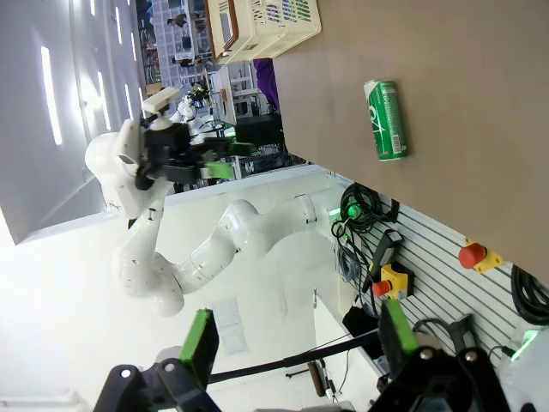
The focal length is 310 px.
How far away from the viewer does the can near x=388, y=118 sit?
17.5 in.

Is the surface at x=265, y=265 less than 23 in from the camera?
No

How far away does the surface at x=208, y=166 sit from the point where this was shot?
About 18.0 in.

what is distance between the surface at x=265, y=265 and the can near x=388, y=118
Close to 35.5 in.

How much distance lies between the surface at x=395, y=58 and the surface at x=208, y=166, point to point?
Somewhere around 13.8 in.

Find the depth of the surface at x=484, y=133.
Close to 12.5 in.

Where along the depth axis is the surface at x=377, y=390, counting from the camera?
Roughly 32.0 in from the viewpoint.

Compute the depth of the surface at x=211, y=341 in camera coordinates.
5.5 in, roughly.

